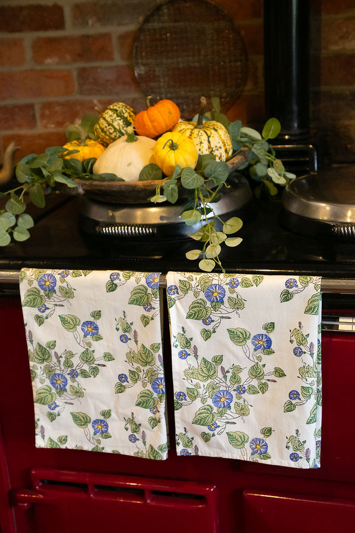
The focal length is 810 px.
What distance separates the white pumpkin @ x=126, y=156 from the white tea towel @ x=246, y=367? Tell me briefly.
About 1.6ft.
Of the red brick @ x=72, y=49 and the orange pumpkin @ x=157, y=118, which is a longer way from the camera? Tell me briefly.
That's the red brick.
How far is the red brick @ x=72, y=49 to the orange pumpkin @ x=157, y=118? Tell me briefly.
2.2ft
Tell me which of the white pumpkin @ x=126, y=156 and the spot at x=89, y=85 sits nearer to the lens. Tell me briefly.
That's the white pumpkin @ x=126, y=156.
What depth does the camera see the white tea towel @ x=246, y=367 at? Tell me briefly.
The depth is 5.1ft.
If you stretched a string from the spot at x=337, y=292 straight to the spot at x=166, y=209, how long would it be? Tell me briefly.
It comes to 1.3ft.
What's the range from the camera to the spot at x=166, y=209? Tell me briefly.
5.5ft, roughly.
What distance separates the spot at x=170, y=233 from the camera? Tell me briefly.
Roughly 5.5ft from the viewpoint.
